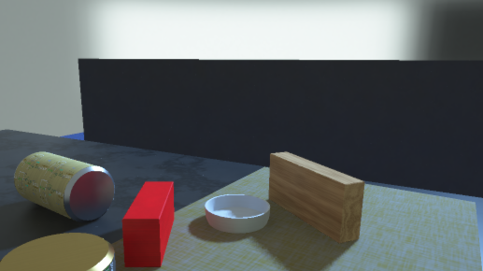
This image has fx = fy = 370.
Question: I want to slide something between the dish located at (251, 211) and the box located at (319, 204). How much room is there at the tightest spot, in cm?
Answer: 3

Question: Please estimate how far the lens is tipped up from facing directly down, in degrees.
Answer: 79

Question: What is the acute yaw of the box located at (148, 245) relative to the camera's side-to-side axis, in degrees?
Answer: 86

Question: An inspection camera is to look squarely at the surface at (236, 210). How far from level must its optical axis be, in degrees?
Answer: 88

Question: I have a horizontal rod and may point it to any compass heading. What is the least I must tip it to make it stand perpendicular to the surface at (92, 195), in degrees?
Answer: 0

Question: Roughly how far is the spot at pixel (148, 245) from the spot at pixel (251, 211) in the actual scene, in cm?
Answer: 16

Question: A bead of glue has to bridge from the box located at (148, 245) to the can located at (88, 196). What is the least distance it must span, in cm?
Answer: 4

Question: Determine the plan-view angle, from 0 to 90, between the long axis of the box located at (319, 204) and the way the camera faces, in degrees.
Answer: 27

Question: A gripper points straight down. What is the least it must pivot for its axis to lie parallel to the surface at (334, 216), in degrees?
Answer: 0

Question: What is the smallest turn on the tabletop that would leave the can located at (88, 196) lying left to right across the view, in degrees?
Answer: 34

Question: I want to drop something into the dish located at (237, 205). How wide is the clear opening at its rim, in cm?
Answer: 7

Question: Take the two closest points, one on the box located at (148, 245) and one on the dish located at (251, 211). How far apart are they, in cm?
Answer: 4

